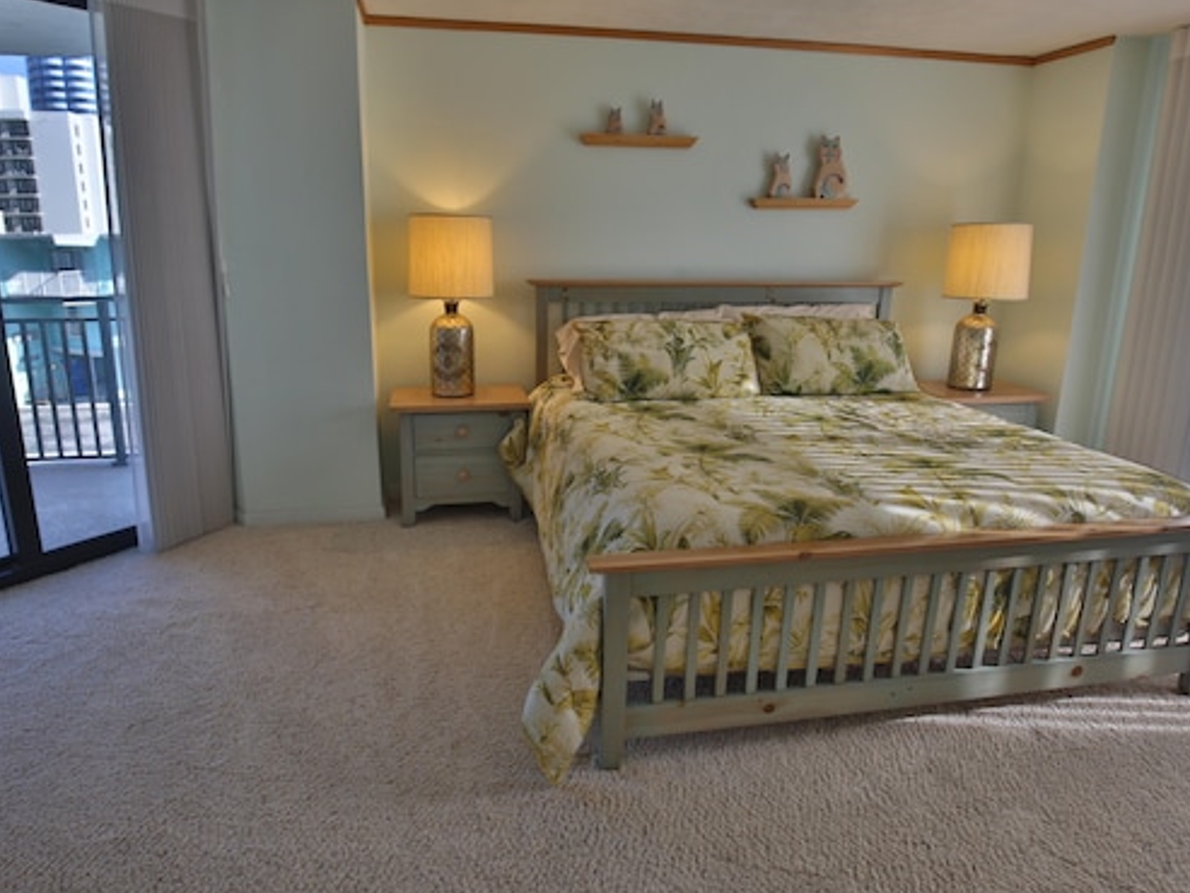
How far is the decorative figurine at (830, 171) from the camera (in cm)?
381.6
